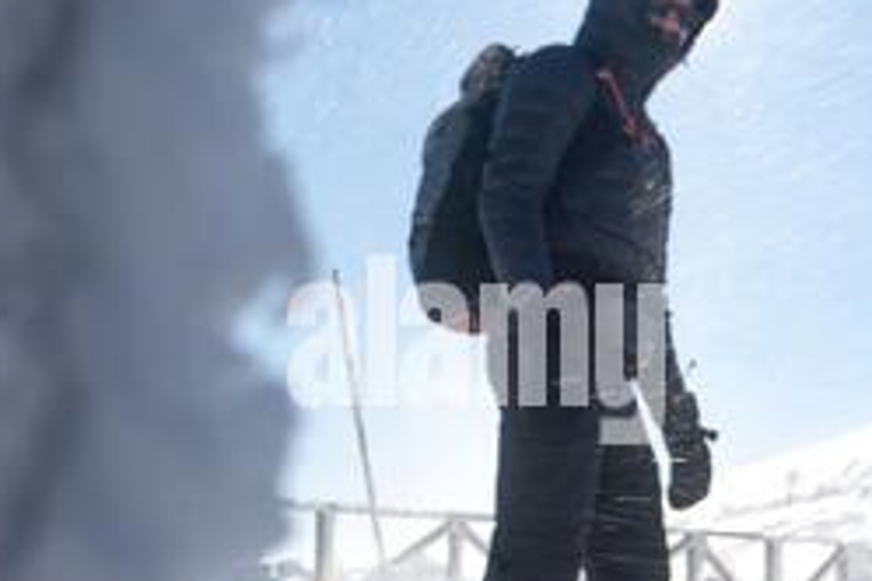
The distance separating the black glove seen at (688,453) and the person standing in snow seen at (562,449) is roughly 0.60 metres.
The length of the black backpack seen at (457,190) is about 0.52 metres.
